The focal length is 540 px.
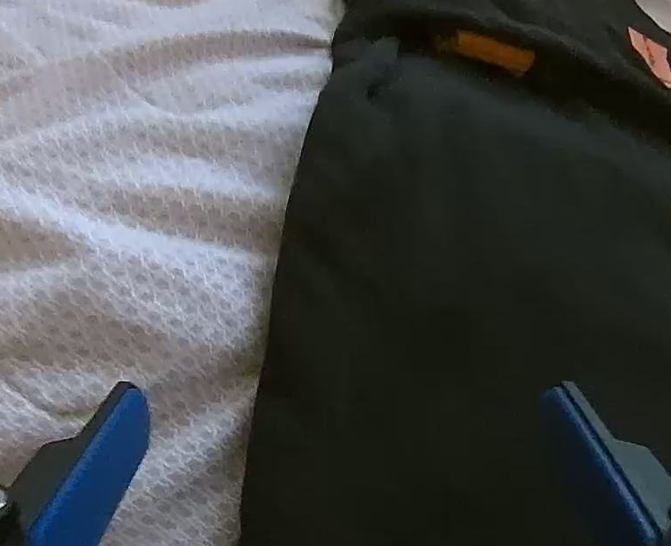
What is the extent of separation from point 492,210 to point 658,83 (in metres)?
0.23

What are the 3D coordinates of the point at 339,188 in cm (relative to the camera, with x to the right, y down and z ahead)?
(0.1, -2.5, 16.2)

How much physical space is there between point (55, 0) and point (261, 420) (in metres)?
0.22

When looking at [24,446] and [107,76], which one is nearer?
[24,446]

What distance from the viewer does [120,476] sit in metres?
0.10

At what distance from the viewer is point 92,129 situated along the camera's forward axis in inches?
6.24

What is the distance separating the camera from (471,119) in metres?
0.20

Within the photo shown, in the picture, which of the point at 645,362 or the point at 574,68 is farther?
the point at 574,68

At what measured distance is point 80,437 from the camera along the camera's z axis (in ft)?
0.29

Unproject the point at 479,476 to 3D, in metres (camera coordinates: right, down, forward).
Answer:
(0.040, 0.057, 0.140)

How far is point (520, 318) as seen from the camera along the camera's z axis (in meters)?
0.17

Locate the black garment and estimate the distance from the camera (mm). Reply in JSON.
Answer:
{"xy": [517, 304], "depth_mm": 167}

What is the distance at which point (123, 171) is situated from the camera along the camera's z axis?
0.16 metres

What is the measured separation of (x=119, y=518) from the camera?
0.12 m

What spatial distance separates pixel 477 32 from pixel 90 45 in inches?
7.43

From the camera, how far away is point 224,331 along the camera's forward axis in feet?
0.46

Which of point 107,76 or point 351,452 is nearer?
point 351,452

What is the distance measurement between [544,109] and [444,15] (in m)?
0.07
